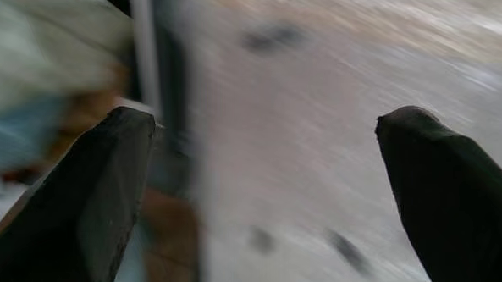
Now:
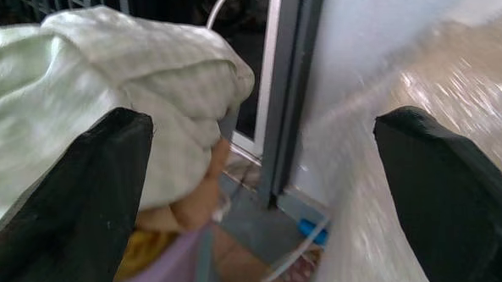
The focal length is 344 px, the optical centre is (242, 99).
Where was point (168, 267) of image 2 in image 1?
hidden
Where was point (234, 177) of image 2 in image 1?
hidden
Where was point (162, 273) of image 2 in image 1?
hidden
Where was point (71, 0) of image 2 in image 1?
out of view
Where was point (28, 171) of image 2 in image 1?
out of view
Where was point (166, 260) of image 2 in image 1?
hidden
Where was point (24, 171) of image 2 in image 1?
out of view
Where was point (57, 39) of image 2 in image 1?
out of view
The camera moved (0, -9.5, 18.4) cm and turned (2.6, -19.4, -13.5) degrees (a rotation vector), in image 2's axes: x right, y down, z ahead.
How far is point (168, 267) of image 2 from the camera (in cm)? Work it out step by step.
Same point in image 1: hidden, so can't triangulate
Depth ≈ 30.8 cm
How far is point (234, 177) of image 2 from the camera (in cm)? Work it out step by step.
Same point in image 1: hidden, so can't triangulate
Depth ≈ 109.9 cm
